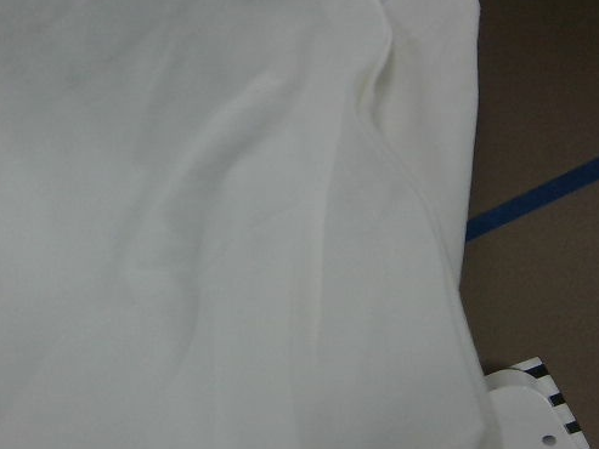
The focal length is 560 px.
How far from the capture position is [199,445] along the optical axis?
277mm

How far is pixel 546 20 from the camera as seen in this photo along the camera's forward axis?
0.791 ft

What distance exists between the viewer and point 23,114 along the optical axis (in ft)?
0.967

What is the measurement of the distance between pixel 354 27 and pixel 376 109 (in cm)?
4.2

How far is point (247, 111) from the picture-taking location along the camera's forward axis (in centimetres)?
25.9

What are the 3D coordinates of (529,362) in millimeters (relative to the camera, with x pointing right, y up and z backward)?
(114, -68, -281)

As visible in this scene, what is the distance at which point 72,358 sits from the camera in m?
0.291

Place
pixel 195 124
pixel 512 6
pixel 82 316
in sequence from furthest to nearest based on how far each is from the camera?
pixel 82 316, pixel 195 124, pixel 512 6

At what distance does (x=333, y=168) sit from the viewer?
0.828 ft

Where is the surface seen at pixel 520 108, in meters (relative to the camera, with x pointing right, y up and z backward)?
(0.101, 0.053, -0.254)

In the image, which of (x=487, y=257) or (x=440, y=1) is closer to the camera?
(x=440, y=1)

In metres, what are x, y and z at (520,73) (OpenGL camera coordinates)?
(0.100, 0.068, -0.249)

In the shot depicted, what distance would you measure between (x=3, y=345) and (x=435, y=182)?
0.776 ft

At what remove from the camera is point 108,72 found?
0.279m

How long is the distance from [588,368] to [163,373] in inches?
8.29

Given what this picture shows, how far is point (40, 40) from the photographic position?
279mm

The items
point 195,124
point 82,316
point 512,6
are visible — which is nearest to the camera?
point 512,6

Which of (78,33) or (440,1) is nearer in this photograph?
(440,1)

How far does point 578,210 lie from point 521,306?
0.054 m

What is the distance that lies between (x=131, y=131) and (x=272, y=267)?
0.102 m

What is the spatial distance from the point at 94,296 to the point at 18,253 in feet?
0.158

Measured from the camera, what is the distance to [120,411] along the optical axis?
0.283 meters
